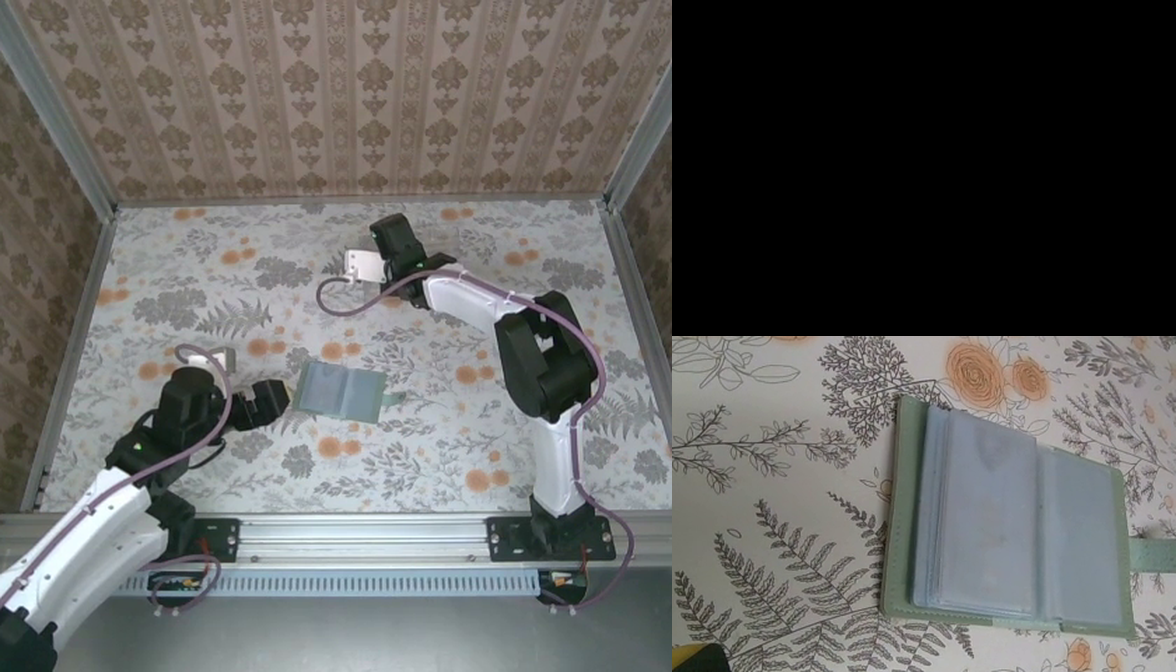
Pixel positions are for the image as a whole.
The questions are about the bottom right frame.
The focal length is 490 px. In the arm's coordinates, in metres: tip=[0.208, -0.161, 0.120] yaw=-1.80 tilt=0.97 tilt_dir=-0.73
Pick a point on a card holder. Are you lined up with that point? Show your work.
Card holder: at (1014, 516)
Going straight down, the gripper lands at: (795, 669)
Gap right in the image ≈ 0.098 m
Gap up in the image ≈ 0.071 m
Image right, in the arm's axes = (cos(yaw), sin(yaw)) = (cos(-1.80), sin(-1.80)) = (-0.227, -0.974)
Image up, in the arm's axes = (-sin(yaw), cos(yaw)) = (0.974, -0.227)
Move = gap right · image right + gap up · image up = 0.098 · (-0.227, -0.974) + 0.071 · (0.974, -0.227) = (0.047, -0.112) m
Goal = tip + move = (0.208, -0.161) + (0.047, -0.112) = (0.255, -0.273) m
Length of the move = √(0.047² + (-0.112)²) = 0.121 m
Lined up (within 0.02 m)? 0.121 ≥ 0.02, so no
